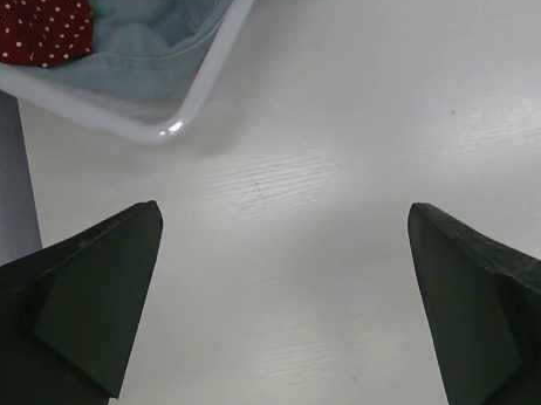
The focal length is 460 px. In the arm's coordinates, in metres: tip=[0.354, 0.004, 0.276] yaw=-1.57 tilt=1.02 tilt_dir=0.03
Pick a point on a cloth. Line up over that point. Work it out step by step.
Cloth: at (158, 20)
Going straight down, the gripper lands at: (313, 217)
Error right in the image: about -0.130 m
Error up in the image: about 0.171 m
Image right, in the arm's axes = (cos(yaw), sin(yaw)) = (cos(-1.57), sin(-1.57)) = (0.001, -1.000)
Image up, in the arm's axes = (-sin(yaw), cos(yaw)) = (1.000, 0.001)
Move = error right * image right + error up * image up = -0.130 * (0.001, -1.000) + 0.171 * (1.000, 0.001) = (0.171, 0.130) m
Target = tip + move = (0.354, 0.004) + (0.171, 0.130) = (0.525, 0.134) m
Distance to move = sqrt(0.171^2 + 0.130^2) = 0.215 m
Lined up before moving (within 0.02 m)? 0.215 >= 0.02, so no
